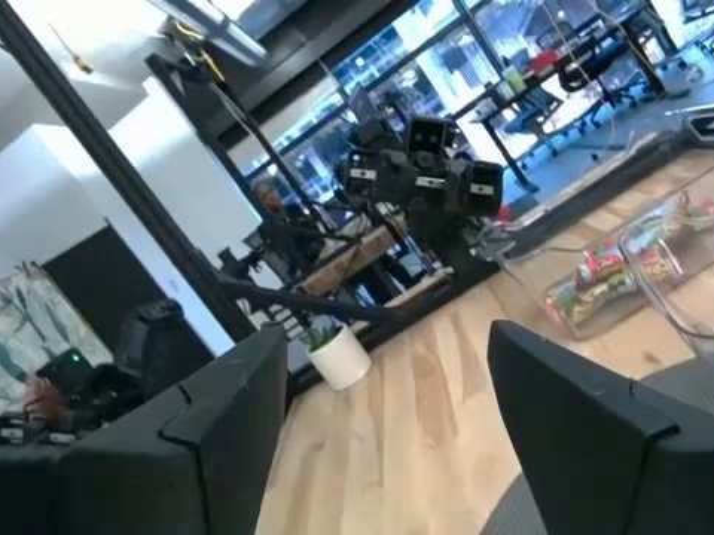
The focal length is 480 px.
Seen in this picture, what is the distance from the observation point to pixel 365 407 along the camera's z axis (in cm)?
63.4

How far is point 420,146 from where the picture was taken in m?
0.59

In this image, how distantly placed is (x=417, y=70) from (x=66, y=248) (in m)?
3.26

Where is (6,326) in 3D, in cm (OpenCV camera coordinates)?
(-194.3, 32.6, 264.9)

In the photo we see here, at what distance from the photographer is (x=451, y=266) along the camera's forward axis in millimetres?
771

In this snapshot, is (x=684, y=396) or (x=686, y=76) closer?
(x=684, y=396)

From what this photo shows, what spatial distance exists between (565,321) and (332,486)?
11.65 inches

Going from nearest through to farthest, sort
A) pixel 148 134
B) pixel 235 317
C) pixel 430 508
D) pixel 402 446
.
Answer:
1. pixel 430 508
2. pixel 402 446
3. pixel 235 317
4. pixel 148 134

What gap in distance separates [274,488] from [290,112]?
444.7 centimetres

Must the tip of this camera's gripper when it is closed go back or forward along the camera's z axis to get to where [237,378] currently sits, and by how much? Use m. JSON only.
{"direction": "back", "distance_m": 0.031}

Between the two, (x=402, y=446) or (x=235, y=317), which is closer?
(x=402, y=446)

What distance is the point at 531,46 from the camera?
425.5 centimetres

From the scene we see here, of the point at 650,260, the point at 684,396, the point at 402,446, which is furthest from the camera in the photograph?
the point at 402,446

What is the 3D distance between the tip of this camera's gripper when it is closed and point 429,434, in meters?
0.41

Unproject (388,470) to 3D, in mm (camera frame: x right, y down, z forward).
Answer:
(31, 201, 478)

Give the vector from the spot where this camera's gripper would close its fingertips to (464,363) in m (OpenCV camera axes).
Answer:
(0.116, 0.094, 0.458)

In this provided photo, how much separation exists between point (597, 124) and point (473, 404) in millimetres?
4437

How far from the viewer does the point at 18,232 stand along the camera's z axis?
10.767 feet

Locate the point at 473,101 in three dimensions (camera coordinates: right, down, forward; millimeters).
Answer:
(1054, -1499, 4375)

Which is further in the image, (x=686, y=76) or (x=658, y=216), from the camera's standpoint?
(x=686, y=76)

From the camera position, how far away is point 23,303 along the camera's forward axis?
286.4 cm

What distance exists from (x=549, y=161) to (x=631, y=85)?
0.92 meters

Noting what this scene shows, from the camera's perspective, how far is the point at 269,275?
2204 mm

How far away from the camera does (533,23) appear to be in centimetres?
421.4

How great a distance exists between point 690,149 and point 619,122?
13.265ft

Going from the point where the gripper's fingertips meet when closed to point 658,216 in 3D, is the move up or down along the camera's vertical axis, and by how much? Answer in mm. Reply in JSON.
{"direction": "up", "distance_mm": 70}

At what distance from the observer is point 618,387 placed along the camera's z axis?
0.07m
